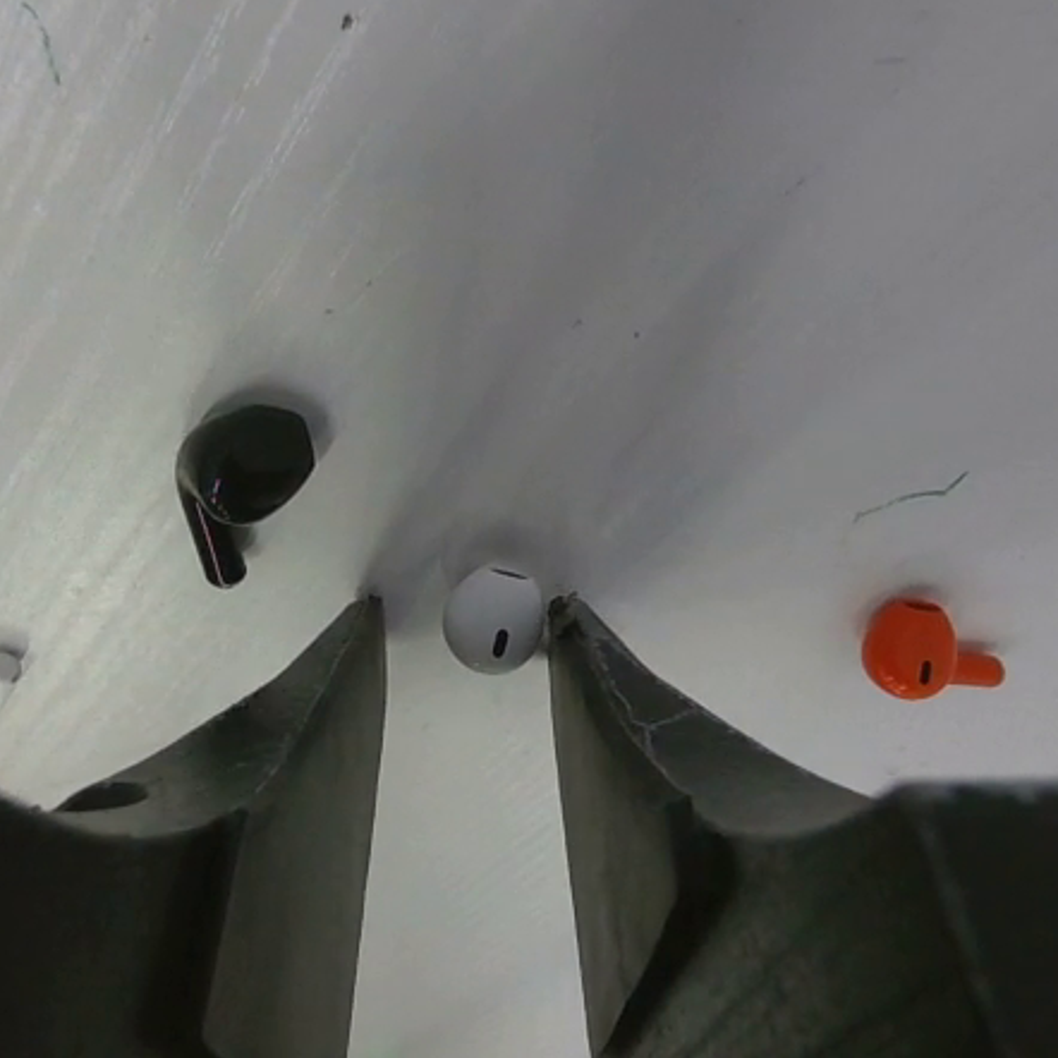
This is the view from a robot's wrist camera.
Q1. As the image shows it, is the seated earbud located at (247, 458) left or right of the white earbud located at (491, 621)?
A1. left

Q2. On the screen, to get to the white earbud located at (491, 621), which vertical direction does the seated earbud located at (247, 458) need to take?
A2. down

Q3. Is the white earbud located at (491, 621) narrow enough to fit in the gripper, which opens to 3.2 cm? (Y/N)
A3. Y

